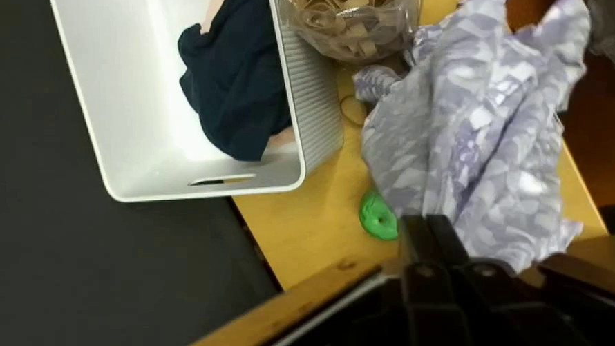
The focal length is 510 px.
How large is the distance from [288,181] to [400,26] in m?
0.203

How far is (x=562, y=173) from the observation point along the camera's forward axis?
582 millimetres

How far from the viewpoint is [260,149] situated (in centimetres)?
64.5

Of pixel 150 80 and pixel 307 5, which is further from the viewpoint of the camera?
pixel 150 80

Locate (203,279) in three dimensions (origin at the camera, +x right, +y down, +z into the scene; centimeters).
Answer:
(-14.1, 14.6, 69.8)

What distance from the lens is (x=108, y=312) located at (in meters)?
0.590

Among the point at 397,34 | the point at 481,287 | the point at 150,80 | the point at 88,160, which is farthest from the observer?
the point at 150,80

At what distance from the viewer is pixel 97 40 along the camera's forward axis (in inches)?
26.45

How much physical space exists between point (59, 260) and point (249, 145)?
251 mm

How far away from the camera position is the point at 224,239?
75.8cm

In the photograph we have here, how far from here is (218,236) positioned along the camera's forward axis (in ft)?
2.469

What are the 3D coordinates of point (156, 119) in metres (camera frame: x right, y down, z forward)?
(-0.216, -0.076, 0.750)

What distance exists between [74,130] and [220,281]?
10.70 inches

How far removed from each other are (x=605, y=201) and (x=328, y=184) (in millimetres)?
371

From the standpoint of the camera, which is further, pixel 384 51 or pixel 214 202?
pixel 214 202

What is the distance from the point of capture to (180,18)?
74.9 cm

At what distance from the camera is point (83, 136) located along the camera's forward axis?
66.8 cm

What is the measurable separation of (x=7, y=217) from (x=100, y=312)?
5.56 inches

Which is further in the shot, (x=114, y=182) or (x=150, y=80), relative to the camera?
(x=150, y=80)

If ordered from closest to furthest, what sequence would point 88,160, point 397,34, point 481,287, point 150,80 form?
point 481,287 → point 397,34 → point 88,160 → point 150,80

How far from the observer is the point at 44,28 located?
2.257ft

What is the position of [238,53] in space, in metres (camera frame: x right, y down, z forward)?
(-0.074, -0.130, 0.568)

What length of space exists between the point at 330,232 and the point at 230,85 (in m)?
0.272
